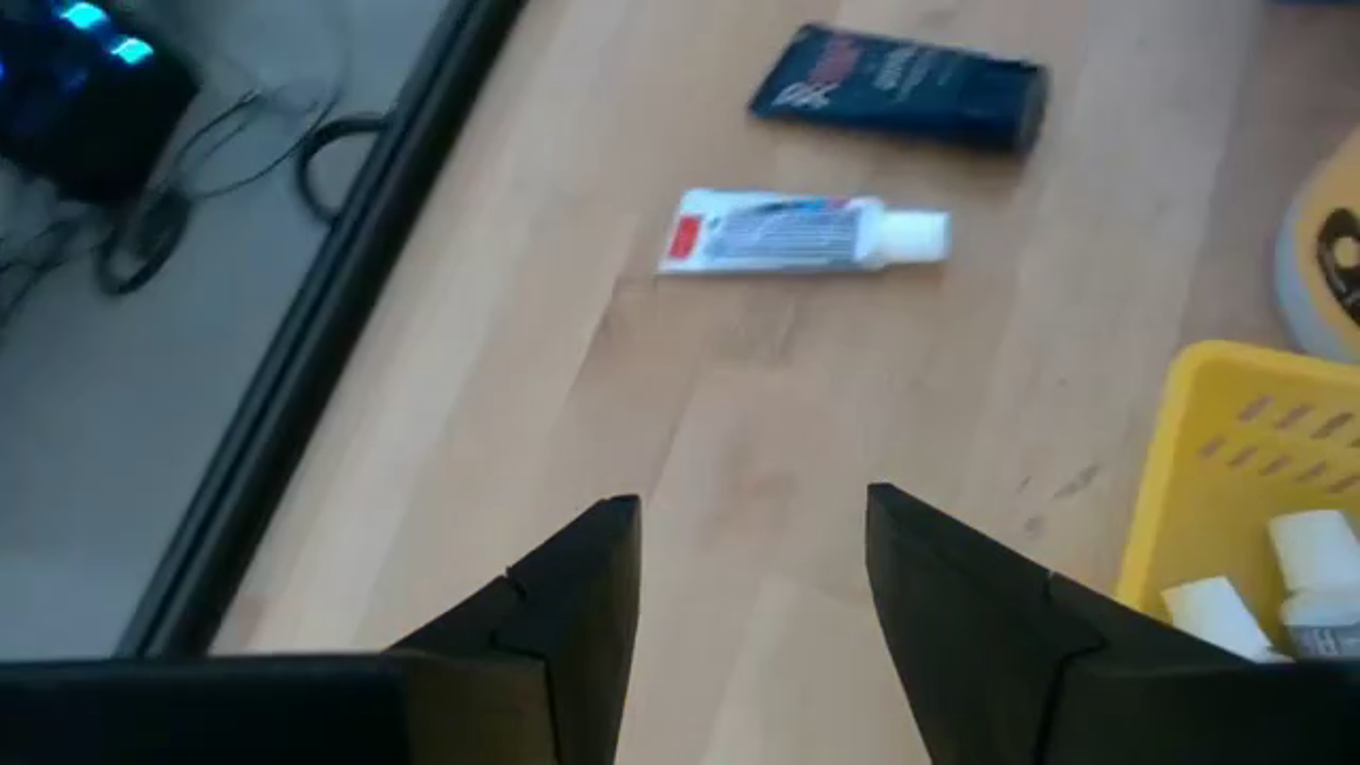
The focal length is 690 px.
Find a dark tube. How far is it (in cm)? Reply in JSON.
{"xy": [899, 94], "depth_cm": 23.5}
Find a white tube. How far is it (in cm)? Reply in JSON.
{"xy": [797, 234], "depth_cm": 23.5}
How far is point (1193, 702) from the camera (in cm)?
4.5
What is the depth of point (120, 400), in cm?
165.3
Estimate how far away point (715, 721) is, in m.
0.21
